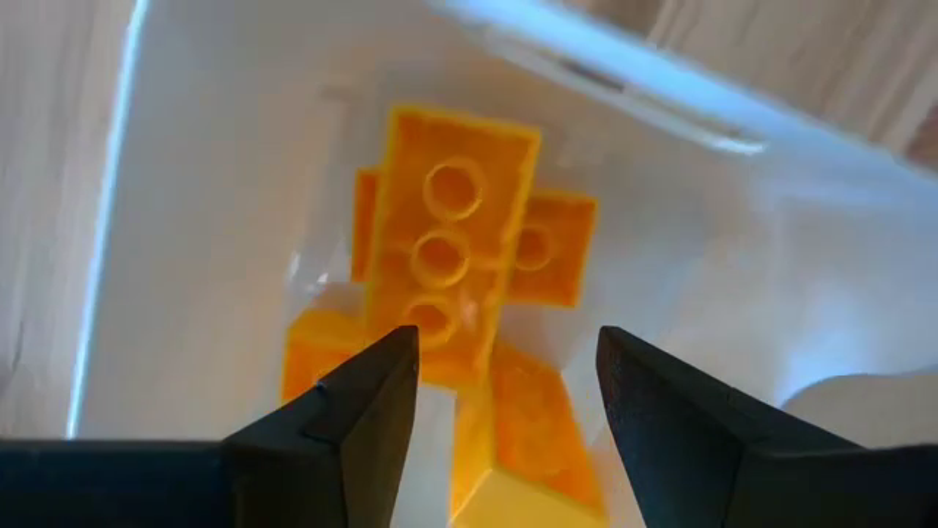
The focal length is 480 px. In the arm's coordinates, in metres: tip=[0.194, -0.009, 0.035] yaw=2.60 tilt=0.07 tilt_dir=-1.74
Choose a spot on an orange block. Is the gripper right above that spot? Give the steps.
Orange block: pixel (545, 283)
Where the gripper would land: (509, 300)
Error right in the image ≈ 0.011 m
Error up in the image ≈ 0.005 m
Image right, in the arm's axes = (cos(yaw), sin(yaw)) = (cos(2.60), sin(2.60)) = (-0.857, 0.516)
Image up, in the arm's axes = (-sin(yaw), cos(yaw)) = (-0.516, -0.857)
Move = error right · image right + error up · image up = 0.011 · (-0.857, 0.516) + 0.005 · (-0.516, -0.857) = (-0.012, 0.001) m
Goal = tip + move = (0.194, -0.009) + (-0.012, 0.001) = (0.182, -0.008) m
Distance to move = √((-0.012)² + 0.001²) = 0.012 m
Lined up (within 0.02 m)? 0.012 < 0.02, so yes
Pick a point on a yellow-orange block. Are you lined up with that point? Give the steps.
Yellow-orange block: pixel (327, 339)
Where the gripper would land: (509, 300)
Error right in the image ≈ -0.055 m
Error up in the image ≈ -0.012 m
Image right, in the arm's axes = (cos(yaw), sin(yaw)) = (cos(2.60), sin(2.60)) = (-0.857, 0.516)
Image up, in the arm's axes = (-sin(yaw), cos(yaw)) = (-0.516, -0.857)
Move = error right · image right + error up · image up = -0.055 · (-0.857, 0.516) + (-0.012) · (-0.516, -0.857) = (0.053, -0.018) m
Goal = tip + move = (0.194, -0.009) + (0.053, -0.018) = (0.247, -0.027) m
Distance to move = √(0.053² + (-0.018)²) = 0.056 m
Lined up (within 0.02 m)? 0.056 ≥ 0.02, so no
